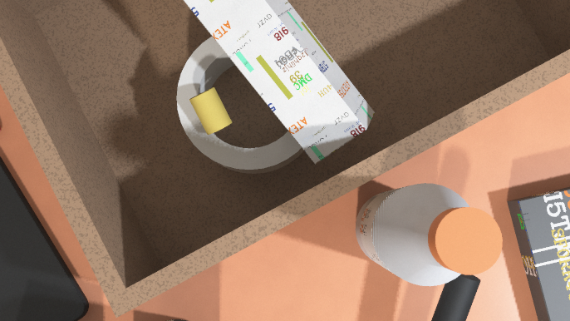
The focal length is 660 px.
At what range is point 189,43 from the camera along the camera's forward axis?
21.04 inches

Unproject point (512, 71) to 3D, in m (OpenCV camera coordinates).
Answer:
(0.184, -0.072, 0.528)

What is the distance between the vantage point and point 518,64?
52.8 cm

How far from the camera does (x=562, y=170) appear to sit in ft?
1.719

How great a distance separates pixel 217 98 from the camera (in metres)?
0.464

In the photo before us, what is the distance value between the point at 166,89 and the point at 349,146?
0.155m

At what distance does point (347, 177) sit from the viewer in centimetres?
40.7

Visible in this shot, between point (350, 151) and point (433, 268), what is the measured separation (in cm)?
19.0

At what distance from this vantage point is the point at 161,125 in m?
0.530

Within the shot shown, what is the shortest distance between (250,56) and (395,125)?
15.1cm

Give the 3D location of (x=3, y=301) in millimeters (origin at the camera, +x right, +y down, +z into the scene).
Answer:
(-218, 109, 515)

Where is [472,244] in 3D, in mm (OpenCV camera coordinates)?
(84, 37, 292)

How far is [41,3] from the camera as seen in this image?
525mm

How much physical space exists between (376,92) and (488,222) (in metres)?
0.250

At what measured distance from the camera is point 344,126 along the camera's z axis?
0.435 meters

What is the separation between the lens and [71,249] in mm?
526
